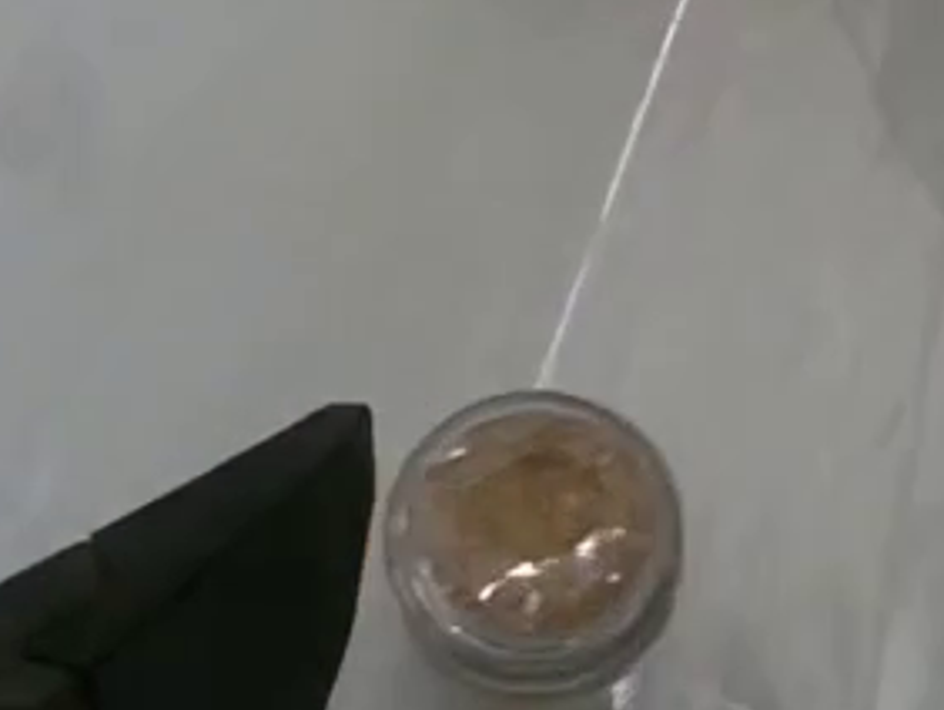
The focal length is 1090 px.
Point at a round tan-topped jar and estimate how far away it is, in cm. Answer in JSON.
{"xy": [530, 547], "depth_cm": 14.2}
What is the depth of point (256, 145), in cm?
23.5
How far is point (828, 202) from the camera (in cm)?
22.9
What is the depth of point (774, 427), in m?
0.204
